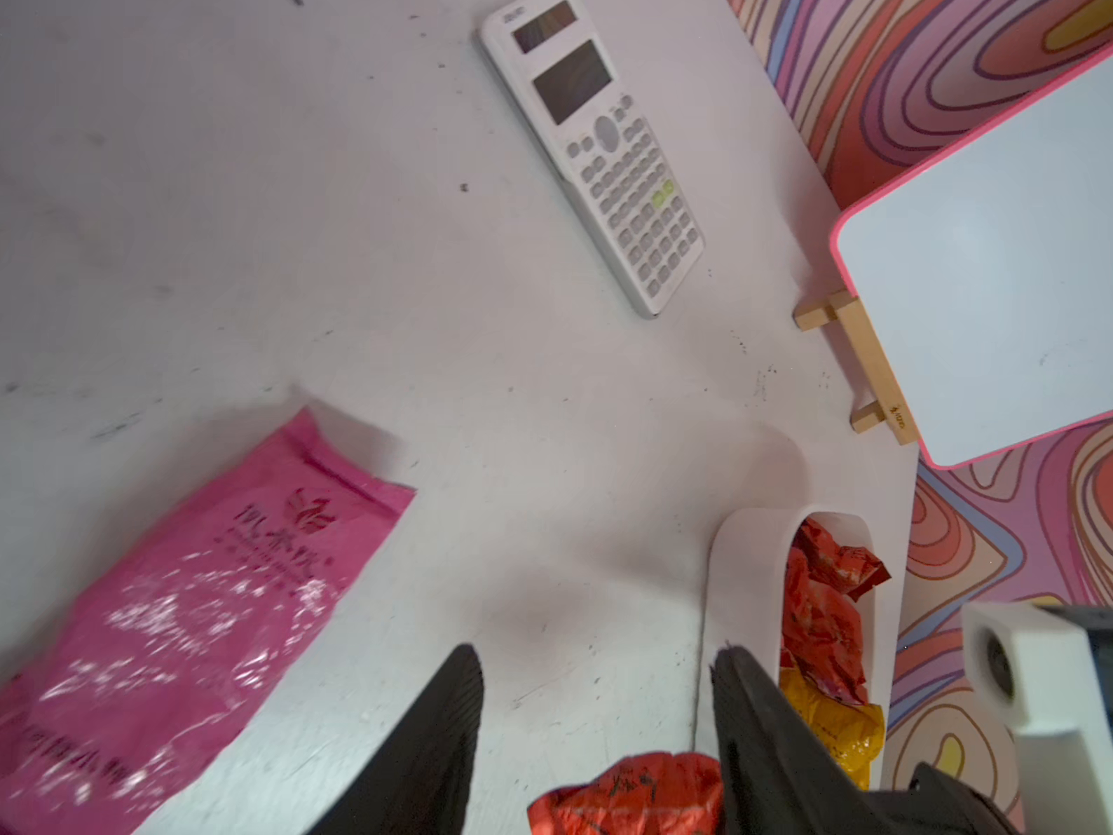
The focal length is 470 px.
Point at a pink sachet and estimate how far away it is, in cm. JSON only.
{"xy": [181, 640], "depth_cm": 13.7}
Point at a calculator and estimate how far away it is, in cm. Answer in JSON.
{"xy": [582, 109], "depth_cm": 26.3}
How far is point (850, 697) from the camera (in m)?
0.325
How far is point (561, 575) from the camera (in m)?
0.262
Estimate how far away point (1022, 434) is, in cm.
50.0
